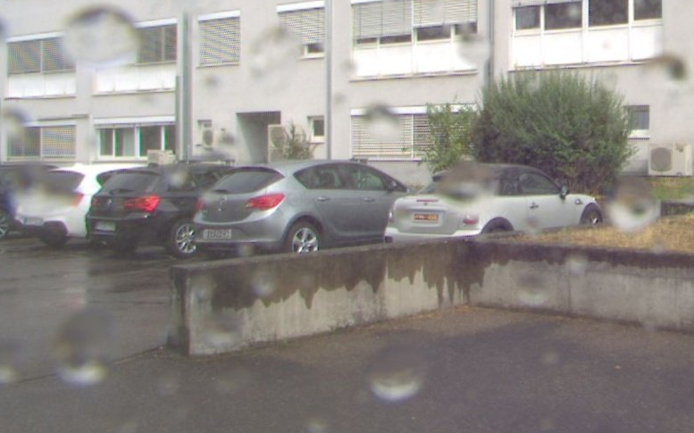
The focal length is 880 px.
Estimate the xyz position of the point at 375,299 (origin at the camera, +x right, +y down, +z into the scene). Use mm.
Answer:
(276, 703, 7920)

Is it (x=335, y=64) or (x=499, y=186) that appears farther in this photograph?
(x=335, y=64)

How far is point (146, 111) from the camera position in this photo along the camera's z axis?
31.3m

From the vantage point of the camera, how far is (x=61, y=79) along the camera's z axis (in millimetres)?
34586

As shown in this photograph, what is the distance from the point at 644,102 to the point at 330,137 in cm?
975

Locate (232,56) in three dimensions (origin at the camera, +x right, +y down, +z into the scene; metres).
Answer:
(-3.46, -4.85, 28.67)

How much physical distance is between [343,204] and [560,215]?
10.6 ft

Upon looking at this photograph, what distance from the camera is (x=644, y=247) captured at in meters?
8.08

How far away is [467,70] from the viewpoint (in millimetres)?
23012

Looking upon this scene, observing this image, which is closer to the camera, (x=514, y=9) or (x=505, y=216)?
(x=505, y=216)

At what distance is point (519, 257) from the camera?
825 centimetres

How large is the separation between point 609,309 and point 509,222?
11.9 ft

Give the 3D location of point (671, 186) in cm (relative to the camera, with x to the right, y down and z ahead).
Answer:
(675, -58, 1753)

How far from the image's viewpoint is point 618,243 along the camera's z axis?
8.57 meters

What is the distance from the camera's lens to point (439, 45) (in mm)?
23544

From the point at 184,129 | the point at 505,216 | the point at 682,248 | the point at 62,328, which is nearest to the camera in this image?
the point at 682,248

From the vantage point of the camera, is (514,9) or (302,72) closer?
(514,9)

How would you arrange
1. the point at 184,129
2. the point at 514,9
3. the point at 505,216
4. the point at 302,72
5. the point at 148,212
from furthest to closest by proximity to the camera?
1. the point at 184,129
2. the point at 302,72
3. the point at 514,9
4. the point at 148,212
5. the point at 505,216

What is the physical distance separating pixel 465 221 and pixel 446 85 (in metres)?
13.2

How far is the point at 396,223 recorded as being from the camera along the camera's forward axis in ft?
38.3

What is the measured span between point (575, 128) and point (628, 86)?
508 cm

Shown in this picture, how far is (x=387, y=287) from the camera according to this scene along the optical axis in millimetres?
8035

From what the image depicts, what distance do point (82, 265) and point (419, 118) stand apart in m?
12.2
